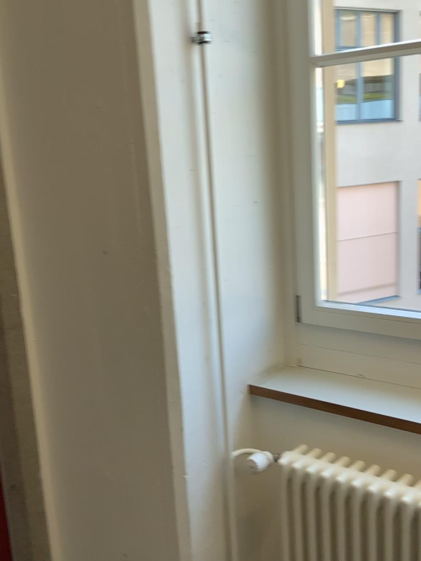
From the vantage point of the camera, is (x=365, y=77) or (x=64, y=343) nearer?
(x=64, y=343)

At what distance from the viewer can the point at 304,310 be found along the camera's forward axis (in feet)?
7.08

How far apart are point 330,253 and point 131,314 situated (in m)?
0.74

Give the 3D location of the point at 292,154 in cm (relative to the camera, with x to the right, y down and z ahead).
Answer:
(24, -38, 204)

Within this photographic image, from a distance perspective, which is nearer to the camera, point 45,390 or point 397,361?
point 397,361

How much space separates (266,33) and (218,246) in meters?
0.65

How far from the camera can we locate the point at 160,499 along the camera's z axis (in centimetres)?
195

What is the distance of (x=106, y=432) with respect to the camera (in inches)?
80.5

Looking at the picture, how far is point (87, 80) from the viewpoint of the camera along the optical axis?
1.81 m

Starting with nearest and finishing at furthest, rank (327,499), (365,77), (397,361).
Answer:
(327,499) < (397,361) < (365,77)

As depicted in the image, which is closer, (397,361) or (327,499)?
(327,499)

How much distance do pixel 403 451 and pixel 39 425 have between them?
44.4 inches

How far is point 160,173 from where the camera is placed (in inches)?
67.2

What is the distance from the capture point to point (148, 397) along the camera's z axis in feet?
6.22

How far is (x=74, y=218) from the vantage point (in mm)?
1948

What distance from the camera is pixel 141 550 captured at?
2.05 metres

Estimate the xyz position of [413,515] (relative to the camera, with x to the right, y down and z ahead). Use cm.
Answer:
(50, 58, 164)

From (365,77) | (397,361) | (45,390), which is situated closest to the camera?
(397,361)

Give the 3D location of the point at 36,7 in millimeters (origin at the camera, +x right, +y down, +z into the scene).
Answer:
(-474, -744, 1886)

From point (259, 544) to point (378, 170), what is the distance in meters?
1.36

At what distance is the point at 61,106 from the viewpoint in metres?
1.90

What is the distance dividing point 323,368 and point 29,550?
3.70 feet

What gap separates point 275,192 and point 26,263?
0.78 meters
